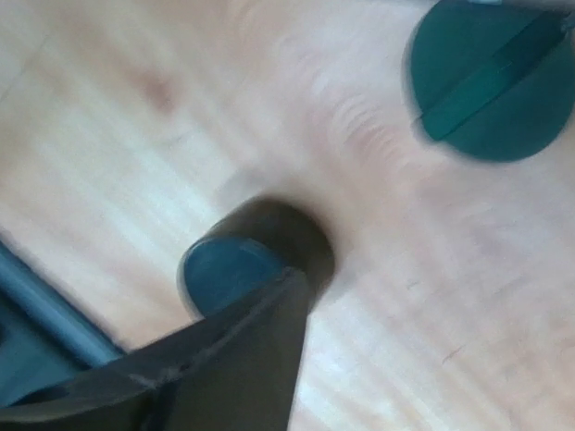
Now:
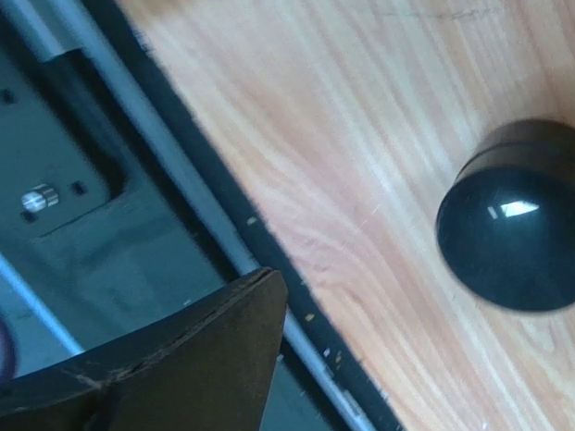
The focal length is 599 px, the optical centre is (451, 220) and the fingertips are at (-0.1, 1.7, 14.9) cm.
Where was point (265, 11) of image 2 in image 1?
[54, 171]
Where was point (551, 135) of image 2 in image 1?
[263, 208]
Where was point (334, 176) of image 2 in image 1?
[146, 282]
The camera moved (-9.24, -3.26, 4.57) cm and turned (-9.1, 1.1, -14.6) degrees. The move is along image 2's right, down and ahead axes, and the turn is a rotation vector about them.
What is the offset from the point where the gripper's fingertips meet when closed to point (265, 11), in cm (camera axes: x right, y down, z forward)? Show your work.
Same point in image 1: (54, 171)
Lens distortion: small
Without the rotation = (54, 171) rotated by (9.1, -1.1, 14.6) degrees = (60, -34)
Disparity in x = 60 - 265 = -205 px
Pixels from centre = 60 - 451 = -391 px
Depth = (focal length * move right - pixels from centre * move ahead) / disparity = (599 * (-9.24) - (-391) * 4.57) / (-205) = (-5534.76 - (-1786.87)) / (-205) = -3747.89 / (-205) = 18.3 cm
Right of the camera = (x - centre x) * depth / focal length = (265 - 451) * 18.3 / 599 = -5.7 cm
Down from the camera = (y - centre y) * depth / focal length = (11 - 220) * 18.3 / 599 = -6.4 cm
From the fingertips = (right, down, depth) - fingertips = (-5.7, -6.4, 18.3) - (-0.1, 1.7, 14.9) = (-5.6, -8.1, 3.4) cm
Would closing now pinch that exact spot? no
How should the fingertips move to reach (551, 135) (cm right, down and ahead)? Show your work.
Same point in image 1: (263, 208)
Lens distortion: small
Without the rotation = (263, 208) rotated by (9.1, -1.1, 14.6) degrees = (268, 62)
Disparity in x = 268 - 551 = -283 px
Pixels from centre = 268 - 451 = -183 px
Depth = (focal length * move right - pixels from centre * move ahead) / disparity = (599 * (-9.24) - (-183) * 4.57) / (-283) = (-5534.76 - (-836.31)) / (-283) = -4698.45 / (-283) = 16.6 cm
Right of the camera = (x - centre x) * depth / focal length = (551 - 451) * 16.6 / 599 = 2.8 cm
Down from the camera = (y - centre y) * depth / focal length = (135 - 220) * 16.6 / 599 = -2.4 cm
From the fingertips = (right, down, depth) - fingertips = (2.8, -2.4, 16.6) - (-0.1, 1.7, 14.9) = (2.9, -4.1, 1.7) cm
Would closing now pinch that exact spot? no
